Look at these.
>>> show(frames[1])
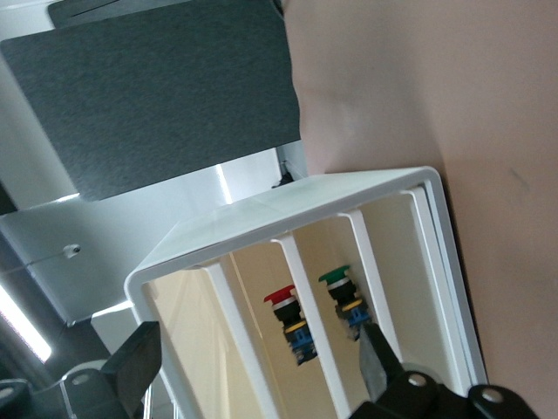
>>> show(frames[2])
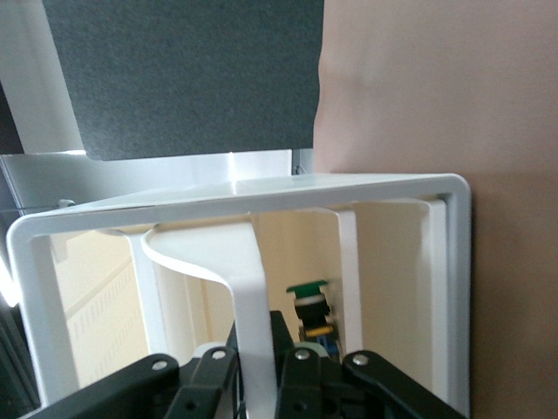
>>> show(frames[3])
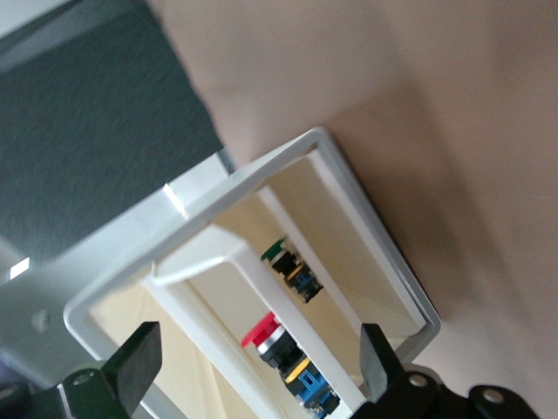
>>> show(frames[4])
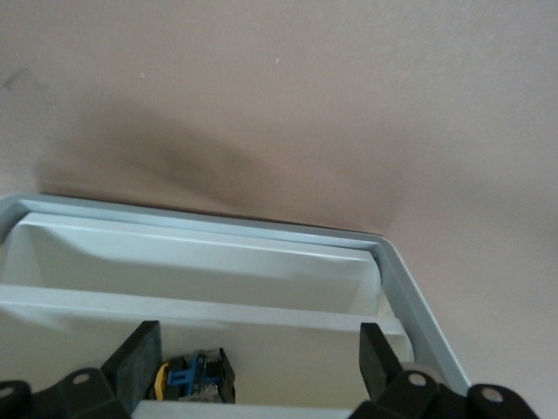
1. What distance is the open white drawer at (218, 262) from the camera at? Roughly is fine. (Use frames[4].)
0.25 m.
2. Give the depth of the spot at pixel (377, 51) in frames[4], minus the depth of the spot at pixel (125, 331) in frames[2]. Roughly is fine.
-0.13 m.
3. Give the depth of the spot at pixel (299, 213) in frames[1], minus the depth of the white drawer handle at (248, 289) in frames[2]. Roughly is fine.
0.16 m.
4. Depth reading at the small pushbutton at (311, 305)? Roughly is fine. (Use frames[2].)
0.29 m.
